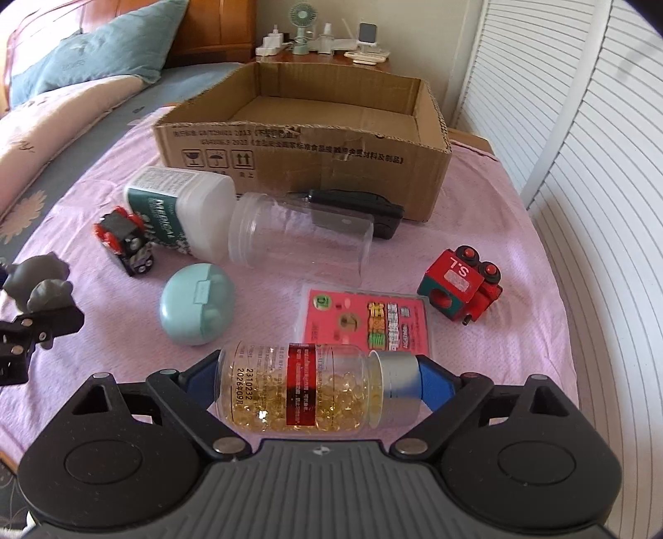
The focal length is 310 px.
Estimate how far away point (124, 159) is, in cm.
33.0
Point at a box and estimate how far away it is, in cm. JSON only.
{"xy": [306, 145], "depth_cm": 22.0}
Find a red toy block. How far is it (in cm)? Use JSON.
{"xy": [460, 285], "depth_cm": 19.4}
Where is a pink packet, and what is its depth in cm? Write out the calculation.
Pixel: (368, 324)
Edges: (305, 317), (426, 326)
Size in the image = √((426 - 305)² + (326 - 317)²) = 121 px
Real size ≈ 8.0 cm
Depth = focal length × real size / size in the image = 310 × 8.0 / 121 = 20.5 cm
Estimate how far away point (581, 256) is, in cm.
37.5
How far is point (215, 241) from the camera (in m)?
0.205
